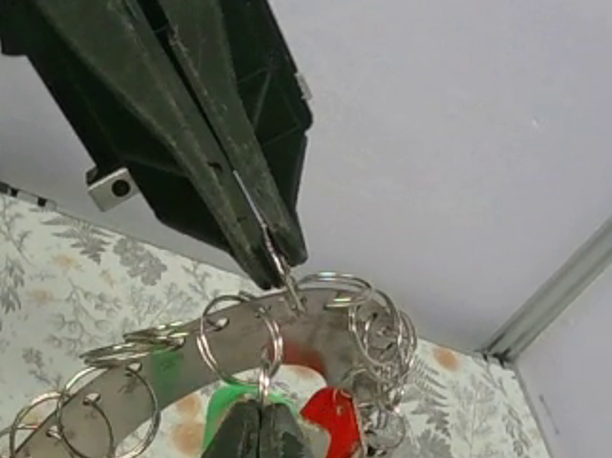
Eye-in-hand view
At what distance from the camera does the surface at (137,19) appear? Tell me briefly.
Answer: About 0.195m.
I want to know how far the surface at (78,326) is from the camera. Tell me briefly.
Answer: I'd say 0.643m.
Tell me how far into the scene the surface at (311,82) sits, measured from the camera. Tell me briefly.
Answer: Looks like 0.776m.
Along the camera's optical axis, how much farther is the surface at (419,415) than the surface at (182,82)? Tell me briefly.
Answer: by 0.607m
